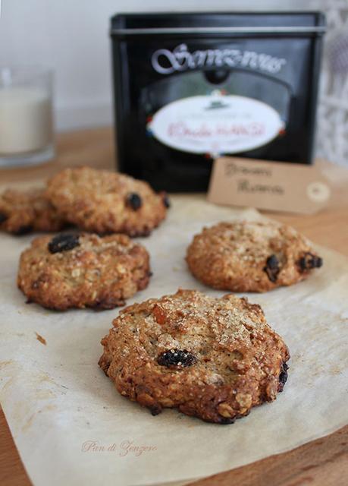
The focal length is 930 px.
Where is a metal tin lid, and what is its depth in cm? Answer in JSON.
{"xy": [218, 23], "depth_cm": 57.5}
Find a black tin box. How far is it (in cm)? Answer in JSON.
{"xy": [212, 91], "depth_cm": 59.1}
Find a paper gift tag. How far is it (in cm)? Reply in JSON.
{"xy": [268, 184], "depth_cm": 59.6}
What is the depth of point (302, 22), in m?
0.581
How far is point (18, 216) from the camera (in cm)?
55.5
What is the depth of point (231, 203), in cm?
59.7
